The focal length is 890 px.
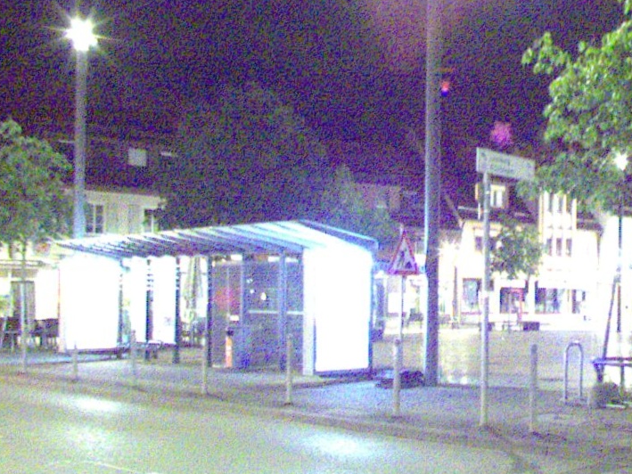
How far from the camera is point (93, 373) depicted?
1804 cm

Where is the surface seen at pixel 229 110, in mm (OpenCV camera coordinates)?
(-3172, -4670, 35147)

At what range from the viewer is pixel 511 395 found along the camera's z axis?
12425mm

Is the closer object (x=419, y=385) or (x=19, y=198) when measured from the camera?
(x=419, y=385)

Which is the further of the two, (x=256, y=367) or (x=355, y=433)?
(x=256, y=367)

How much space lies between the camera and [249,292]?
1830cm

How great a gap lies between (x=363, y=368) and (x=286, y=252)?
3.06 m

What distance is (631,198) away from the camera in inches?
475

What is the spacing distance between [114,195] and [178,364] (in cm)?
2383

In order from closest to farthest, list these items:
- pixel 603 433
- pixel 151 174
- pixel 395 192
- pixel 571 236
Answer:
pixel 603 433, pixel 151 174, pixel 395 192, pixel 571 236

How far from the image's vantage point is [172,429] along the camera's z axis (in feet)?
34.6

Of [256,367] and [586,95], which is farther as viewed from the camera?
[256,367]

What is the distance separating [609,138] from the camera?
37.1 ft

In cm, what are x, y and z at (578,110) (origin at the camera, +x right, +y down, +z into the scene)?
(355, -168, 1175)

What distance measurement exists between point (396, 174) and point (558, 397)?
141ft

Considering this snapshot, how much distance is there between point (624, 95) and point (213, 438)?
6405 mm

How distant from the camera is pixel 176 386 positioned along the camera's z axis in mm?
15369

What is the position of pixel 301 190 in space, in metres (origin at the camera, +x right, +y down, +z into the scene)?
(-0.43, -1.64, 32.82)

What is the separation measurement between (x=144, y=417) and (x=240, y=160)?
69.8 ft

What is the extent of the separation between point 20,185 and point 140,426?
649 inches

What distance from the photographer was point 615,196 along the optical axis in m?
12.5

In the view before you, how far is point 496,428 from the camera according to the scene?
9.39 metres

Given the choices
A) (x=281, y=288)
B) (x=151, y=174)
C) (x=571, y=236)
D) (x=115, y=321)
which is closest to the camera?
(x=281, y=288)
